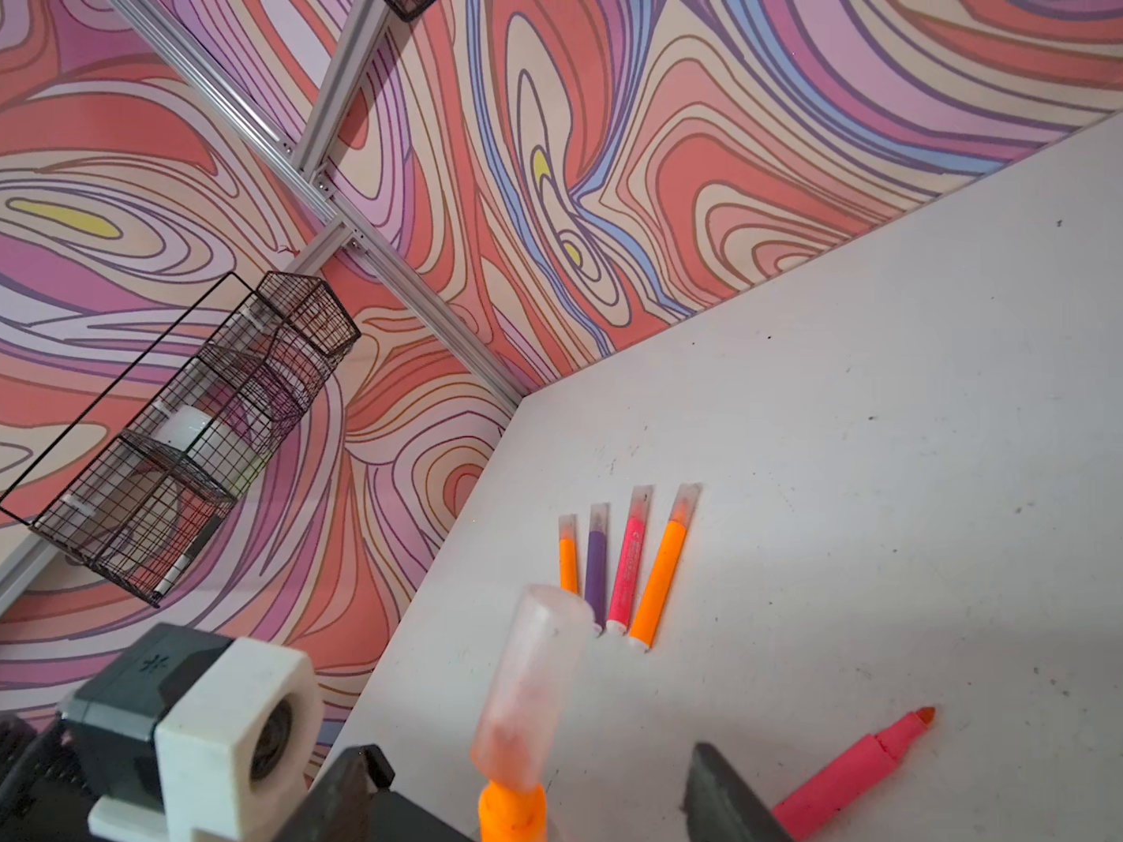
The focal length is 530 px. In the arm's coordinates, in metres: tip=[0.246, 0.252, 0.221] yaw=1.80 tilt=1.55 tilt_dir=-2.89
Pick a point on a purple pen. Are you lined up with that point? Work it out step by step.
Purple pen: at (603, 507)
Where the gripper would land if lowered vertically: below the image
Gap right in the image ≈ -0.063 m
Gap up in the image ≈ 0.374 m
Image right, in the arm's axes = (cos(yaw), sin(yaw)) = (cos(1.80), sin(1.80)) = (-0.227, 0.974)
Image up, in the arm's axes = (-sin(yaw), cos(yaw)) = (-0.974, -0.227)
Move = gap right × image right + gap up × image up = -0.063 × (-0.227, 0.974) + 0.374 × (-0.974, -0.227) = (-0.350, -0.146) m
New position = tip + move = (0.246, 0.252) + (-0.350, -0.146) = (-0.104, 0.106) m
Distance to move = √((-0.350)² + (-0.146)²) = 0.379 m
Lined up (within 0.02 m)? 0.379 ≥ 0.02, so no
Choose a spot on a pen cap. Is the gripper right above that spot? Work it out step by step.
Pen cap: at (686, 495)
Where the gripper would land if lowered vertically: below the image
Gap right in the image ≈ 0.013 m
Gap up in the image ≈ 0.305 m
Image right, in the arm's axes = (cos(yaw), sin(yaw)) = (cos(1.80), sin(1.80)) = (-0.227, 0.974)
Image up, in the arm's axes = (-sin(yaw), cos(yaw)) = (-0.974, -0.227)
Move = gap right × image right + gap up × image up = 0.013 × (-0.227, 0.974) + 0.305 × (-0.974, -0.227) = (-0.300, -0.057) m
New position = tip + move = (0.246, 0.252) + (-0.300, -0.057) = (-0.054, 0.195) m
Distance to move = √((-0.300)² + (-0.057)²) = 0.305 m
Lined up (within 0.02 m)? 0.305 ≥ 0.02, so no
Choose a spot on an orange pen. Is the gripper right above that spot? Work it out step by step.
Orange pen: at (650, 609)
Where the gripper would land if lowered vertically: below the image
Gap right in the image ≈ -0.047 m
Gap up in the image ≈ 0.228 m
Image right, in the arm's axes = (cos(yaw), sin(yaw)) = (cos(1.80), sin(1.80)) = (-0.227, 0.974)
Image up, in the arm's axes = (-sin(yaw), cos(yaw)) = (-0.974, -0.227)
Move = gap right × image right + gap up × image up = -0.047 × (-0.227, 0.974) + 0.228 × (-0.974, -0.227) = (-0.211, -0.098) m
New position = tip + move = (0.246, 0.252) + (-0.211, -0.098) = (0.035, 0.154) m
Distance to move = √((-0.211)² + (-0.098)²) = 0.233 m
Lined up (within 0.02 m)? 0.233 ≥ 0.02, so no
